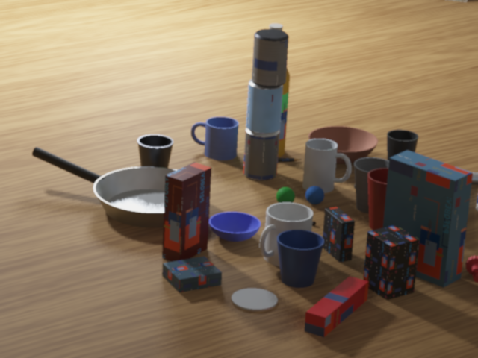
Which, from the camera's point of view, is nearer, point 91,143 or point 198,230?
point 198,230

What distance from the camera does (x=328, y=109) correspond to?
4241mm

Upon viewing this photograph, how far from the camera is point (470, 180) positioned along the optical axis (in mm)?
3325

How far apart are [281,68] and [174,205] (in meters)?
0.495

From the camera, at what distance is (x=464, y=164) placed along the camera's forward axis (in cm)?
395.8

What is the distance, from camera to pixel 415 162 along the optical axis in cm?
335.2

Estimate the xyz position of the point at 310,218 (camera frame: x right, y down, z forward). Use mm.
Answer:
(139, 76, 3400)

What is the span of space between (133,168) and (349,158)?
49.8 cm

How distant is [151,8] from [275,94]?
125.8 centimetres

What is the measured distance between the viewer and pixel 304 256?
10.820 feet

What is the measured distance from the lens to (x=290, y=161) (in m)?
3.917

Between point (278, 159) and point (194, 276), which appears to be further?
point (278, 159)

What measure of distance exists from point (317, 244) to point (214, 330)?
0.314m

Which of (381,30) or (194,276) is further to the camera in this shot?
(381,30)

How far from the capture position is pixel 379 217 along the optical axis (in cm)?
357.5

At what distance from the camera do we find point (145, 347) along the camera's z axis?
308.9 centimetres

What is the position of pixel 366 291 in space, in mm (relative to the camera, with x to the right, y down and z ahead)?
(240, 213, 3289)

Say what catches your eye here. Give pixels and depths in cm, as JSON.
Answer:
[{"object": "cup", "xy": [299, 256], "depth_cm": 329.9}]
